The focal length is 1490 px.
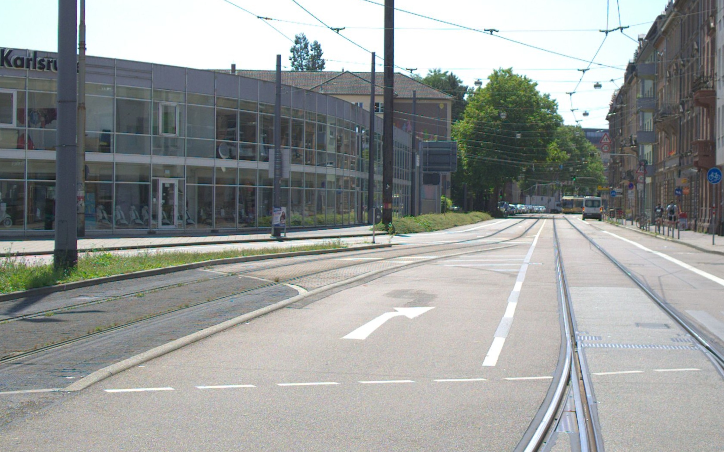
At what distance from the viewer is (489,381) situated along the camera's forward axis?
13.2 m

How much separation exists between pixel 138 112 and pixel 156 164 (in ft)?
18.9

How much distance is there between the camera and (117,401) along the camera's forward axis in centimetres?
1101

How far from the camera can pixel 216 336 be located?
1584 cm

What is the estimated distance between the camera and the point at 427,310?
21304 millimetres

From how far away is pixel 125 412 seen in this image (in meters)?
10.5

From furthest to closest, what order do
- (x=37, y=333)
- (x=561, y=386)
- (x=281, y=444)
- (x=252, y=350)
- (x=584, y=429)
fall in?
(x=37, y=333)
(x=252, y=350)
(x=561, y=386)
(x=584, y=429)
(x=281, y=444)

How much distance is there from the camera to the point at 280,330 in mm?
17179

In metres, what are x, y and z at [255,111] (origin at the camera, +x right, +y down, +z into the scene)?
(-5.09, -5.46, 70.97)

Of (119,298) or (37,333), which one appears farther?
(119,298)

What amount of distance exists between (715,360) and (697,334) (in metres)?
3.50

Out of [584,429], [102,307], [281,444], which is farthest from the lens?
[102,307]

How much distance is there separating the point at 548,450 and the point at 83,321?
31.9 ft

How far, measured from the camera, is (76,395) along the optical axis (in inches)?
438

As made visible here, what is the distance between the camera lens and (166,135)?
62.5m

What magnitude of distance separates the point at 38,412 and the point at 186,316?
8.91 meters

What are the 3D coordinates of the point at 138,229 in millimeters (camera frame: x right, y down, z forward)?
(-9224, 169, 61245)

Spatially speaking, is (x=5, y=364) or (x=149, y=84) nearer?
(x=5, y=364)

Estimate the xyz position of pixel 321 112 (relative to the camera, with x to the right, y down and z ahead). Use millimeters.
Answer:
(-2072, -5807, 76272)

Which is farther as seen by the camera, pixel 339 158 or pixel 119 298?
pixel 339 158

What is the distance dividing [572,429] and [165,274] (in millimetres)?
18103

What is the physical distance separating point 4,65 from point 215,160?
12.1m

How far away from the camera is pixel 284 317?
751 inches
